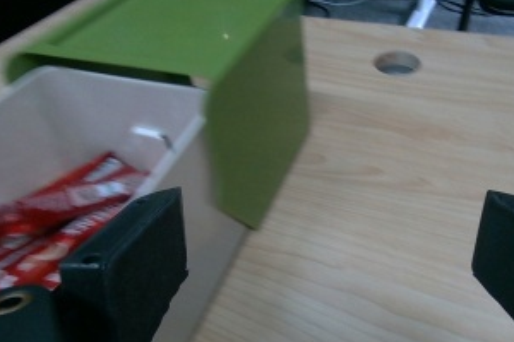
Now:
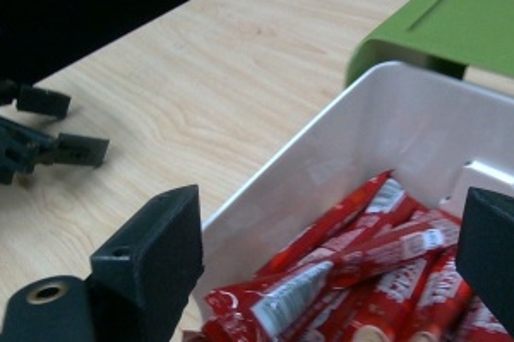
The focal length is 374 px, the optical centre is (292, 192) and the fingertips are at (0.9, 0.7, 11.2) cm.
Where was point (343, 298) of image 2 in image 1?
[34, 245]
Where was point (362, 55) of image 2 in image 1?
[19, 64]
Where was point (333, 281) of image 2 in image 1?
out of view
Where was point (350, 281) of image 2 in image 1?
[25, 227]
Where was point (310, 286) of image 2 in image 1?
out of view
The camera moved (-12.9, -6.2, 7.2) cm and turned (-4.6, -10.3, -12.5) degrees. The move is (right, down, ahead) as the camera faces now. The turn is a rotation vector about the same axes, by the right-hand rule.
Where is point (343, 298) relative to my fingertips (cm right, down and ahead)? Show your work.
Match in image 1: (34, 245)
Lens distortion: small
Corrected for the turn = (34, 245) rotated by (4.6, 10.3, 12.5) degrees = (122, 167)
Parallax in x = 122 - 343 = -221 px
Pixels from centre = 122 - 292 = -170 px
Depth = (focal length · move right - pixels from centre · move ahead) / parallax = (374 · (-12.9) - (-170) · 7.2) / (-221) = (-4824.6 - (-1224)) / (-221) = -3600.6 / (-221) = 16.3 cm
Right of the camera = (x - centre x) · depth / focal length = (343 - 292) · 16.3 / 374 = 2.2 cm
Down from the camera = (y - centre y) · depth / focal length = (298 - 192) · 16.3 / 374 = 4.6 cm
Offset = (right, down, depth) - fingertips = (2.2, 4.6, 16.3) - (0.9, 0.7, 11.2) = (1.3, 3.9, 5.1) cm
Between the fingers? no
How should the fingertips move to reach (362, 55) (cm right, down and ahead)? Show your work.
Match in image 1: (19, 64)
Lens distortion: small
Corrected for the turn = (19, 64) rotated by (4.6, 10.3, 12.5) degrees = (137, -2)
Parallax in x = 137 - 362 = -225 px
Pixels from centre = 137 - 292 = -155 px
Depth = (focal length · move right - pixels from centre · move ahead) / parallax = (374 · (-12.9) - (-155) · 7.2) / (-225) = (-4824.6 - (-1116)) / (-225) = -3708.6 / (-225) = 16.5 cm
Right of the camera = (x - centre x) · depth / focal length = (362 - 292) · 16.5 / 374 = 3.1 cm
Down from the camera = (y - centre y) · depth / focal length = (55 - 192) · 16.5 / 374 = -6.0 cm
Offset = (right, down, depth) - fingertips = (3.1, -6.0, 16.5) - (0.9, 0.7, 11.2) = (2.2, -6.7, 5.3) cm
Between the fingers? no
